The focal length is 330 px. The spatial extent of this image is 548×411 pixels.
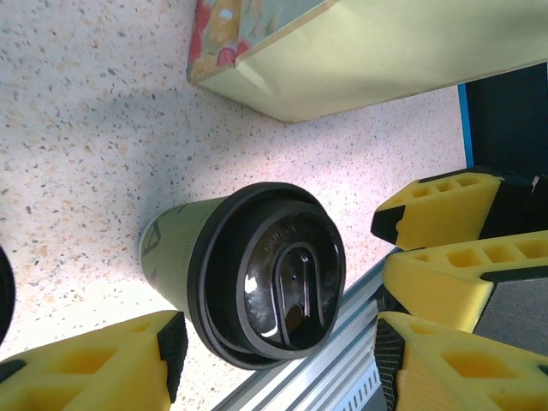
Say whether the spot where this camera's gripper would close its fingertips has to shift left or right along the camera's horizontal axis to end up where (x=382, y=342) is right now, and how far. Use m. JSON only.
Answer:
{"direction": "right", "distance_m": 0.027}

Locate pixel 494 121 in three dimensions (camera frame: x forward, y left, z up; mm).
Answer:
(616, -412, 157)

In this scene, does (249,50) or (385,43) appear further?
(249,50)

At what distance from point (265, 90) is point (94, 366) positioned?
191 millimetres

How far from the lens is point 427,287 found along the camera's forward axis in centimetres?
12.3

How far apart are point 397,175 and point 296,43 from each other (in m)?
0.32

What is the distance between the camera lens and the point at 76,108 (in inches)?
7.79

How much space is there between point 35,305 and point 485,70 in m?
0.28

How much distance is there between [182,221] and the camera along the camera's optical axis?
0.581ft

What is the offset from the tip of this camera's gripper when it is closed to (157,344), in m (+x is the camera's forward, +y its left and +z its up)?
(-0.018, 0.028, 0.003)

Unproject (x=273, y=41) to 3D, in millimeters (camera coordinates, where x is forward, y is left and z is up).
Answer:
(179, 0, 88)

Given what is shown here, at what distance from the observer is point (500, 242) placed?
0.403 ft

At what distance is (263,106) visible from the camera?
0.26 metres

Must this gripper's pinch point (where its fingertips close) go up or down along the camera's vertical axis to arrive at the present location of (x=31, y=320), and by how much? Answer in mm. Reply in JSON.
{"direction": "down", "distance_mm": 30}

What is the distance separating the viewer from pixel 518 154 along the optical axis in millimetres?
606

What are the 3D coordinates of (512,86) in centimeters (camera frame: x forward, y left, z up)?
(58.0, -42.0, 20.9)

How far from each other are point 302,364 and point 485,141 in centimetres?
56.3

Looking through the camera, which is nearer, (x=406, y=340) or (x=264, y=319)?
(x=406, y=340)

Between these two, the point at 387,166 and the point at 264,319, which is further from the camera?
the point at 387,166

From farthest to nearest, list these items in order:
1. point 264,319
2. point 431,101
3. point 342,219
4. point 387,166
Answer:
point 431,101
point 387,166
point 342,219
point 264,319

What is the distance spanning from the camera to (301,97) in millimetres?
234

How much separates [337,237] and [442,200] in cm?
5.6

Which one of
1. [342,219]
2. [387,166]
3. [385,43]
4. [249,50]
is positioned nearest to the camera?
[385,43]

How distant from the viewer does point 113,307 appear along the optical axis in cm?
21.3

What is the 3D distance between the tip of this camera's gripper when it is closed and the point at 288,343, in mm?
58

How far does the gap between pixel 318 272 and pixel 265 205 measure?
0.141 ft

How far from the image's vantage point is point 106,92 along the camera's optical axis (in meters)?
0.21
